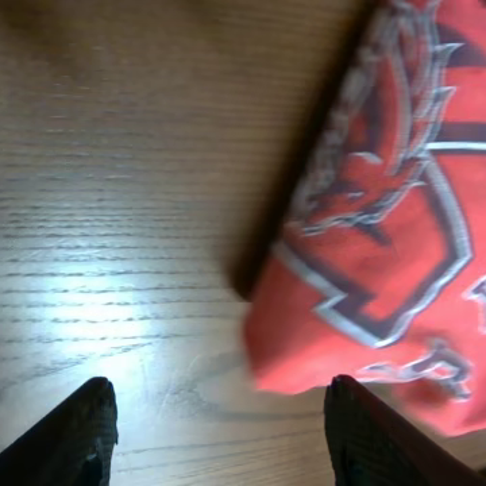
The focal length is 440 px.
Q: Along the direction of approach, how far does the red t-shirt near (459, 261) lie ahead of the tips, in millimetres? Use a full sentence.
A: In the gripper's forward direction, the gap from the tips to the red t-shirt near (459, 261) measures 112 millimeters.
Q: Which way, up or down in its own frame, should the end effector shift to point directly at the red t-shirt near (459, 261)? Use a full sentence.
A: In the end effector's frame, pointing straight at the red t-shirt near (459, 261) requires the gripper to move down.
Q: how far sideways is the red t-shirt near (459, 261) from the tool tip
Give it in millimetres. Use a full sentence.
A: The side-to-side move that centers the gripper on the red t-shirt near (459, 261) is 113 millimeters to the right.
